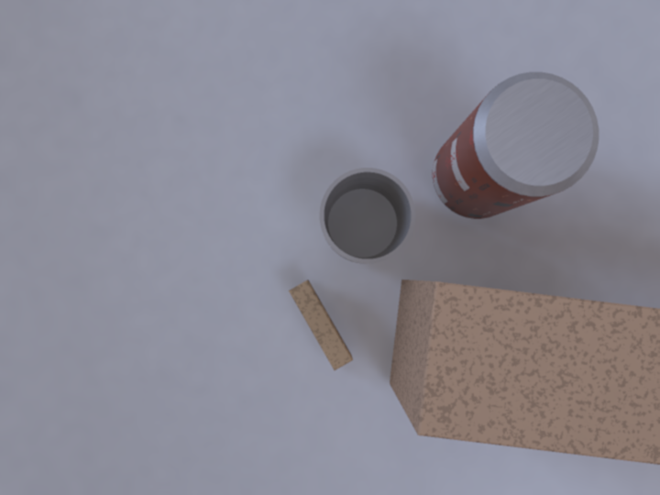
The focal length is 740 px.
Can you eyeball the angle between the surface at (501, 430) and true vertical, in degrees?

90

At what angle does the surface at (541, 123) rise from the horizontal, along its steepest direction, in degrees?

0

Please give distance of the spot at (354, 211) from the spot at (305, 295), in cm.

6.2

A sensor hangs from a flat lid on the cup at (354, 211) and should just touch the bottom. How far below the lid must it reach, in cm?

5.7

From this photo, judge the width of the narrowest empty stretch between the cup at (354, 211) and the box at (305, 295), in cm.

2.2

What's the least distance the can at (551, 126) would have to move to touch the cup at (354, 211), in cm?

2.2

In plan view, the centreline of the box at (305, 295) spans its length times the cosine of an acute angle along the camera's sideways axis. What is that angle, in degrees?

60

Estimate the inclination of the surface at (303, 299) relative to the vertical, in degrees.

90

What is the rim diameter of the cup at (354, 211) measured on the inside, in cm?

4.5

